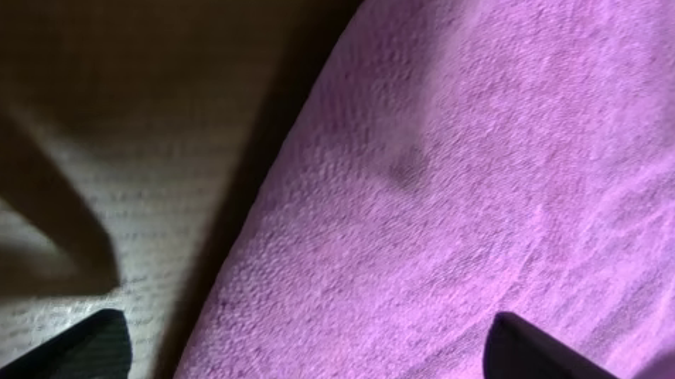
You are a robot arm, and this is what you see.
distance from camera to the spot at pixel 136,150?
The depth is 4 inches.
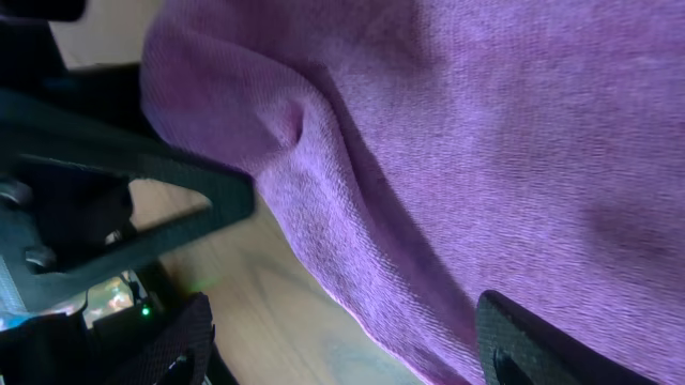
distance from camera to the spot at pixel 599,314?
The depth is 4 inches.
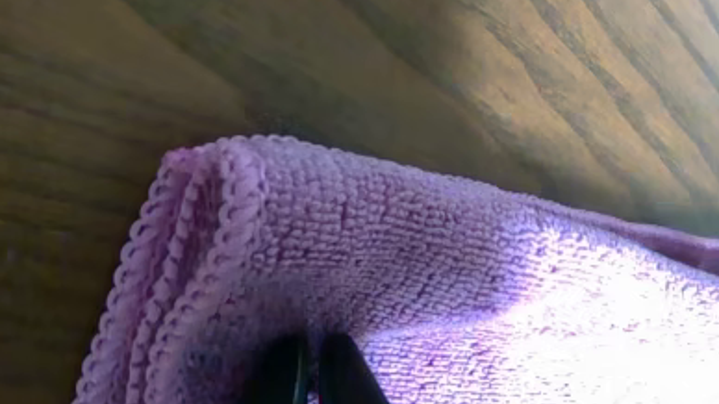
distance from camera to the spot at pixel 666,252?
The depth is 7 inches.
